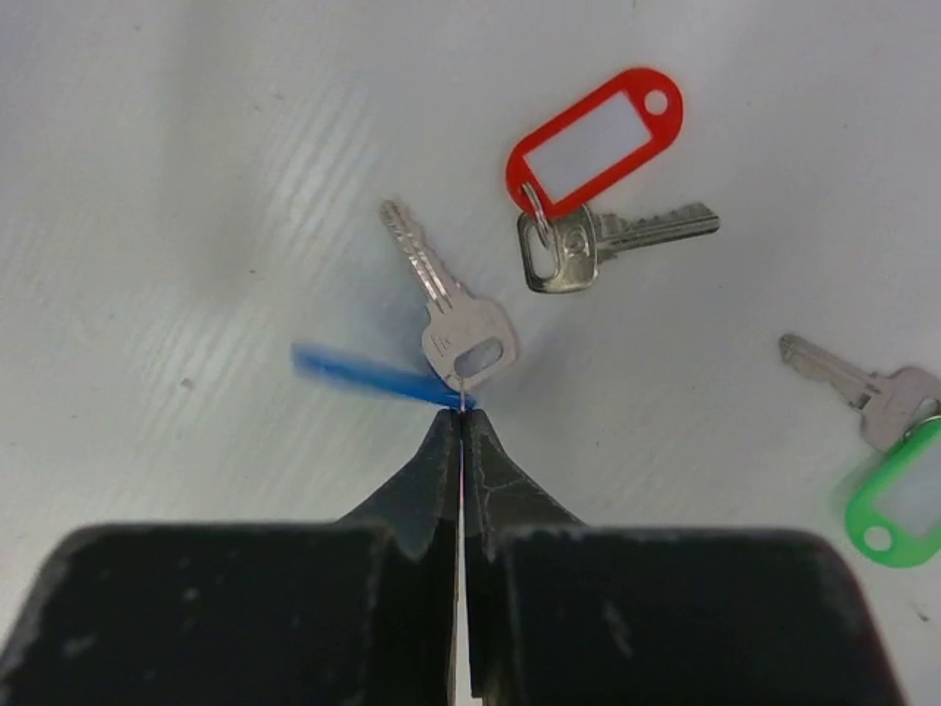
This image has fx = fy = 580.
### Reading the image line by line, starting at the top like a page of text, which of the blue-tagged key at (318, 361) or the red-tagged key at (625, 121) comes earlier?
the red-tagged key

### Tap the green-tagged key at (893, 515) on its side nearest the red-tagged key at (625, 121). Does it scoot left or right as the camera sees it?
right

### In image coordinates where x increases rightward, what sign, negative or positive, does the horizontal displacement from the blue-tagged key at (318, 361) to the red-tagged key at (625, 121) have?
positive

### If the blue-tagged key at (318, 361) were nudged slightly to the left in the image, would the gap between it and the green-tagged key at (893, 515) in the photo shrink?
no

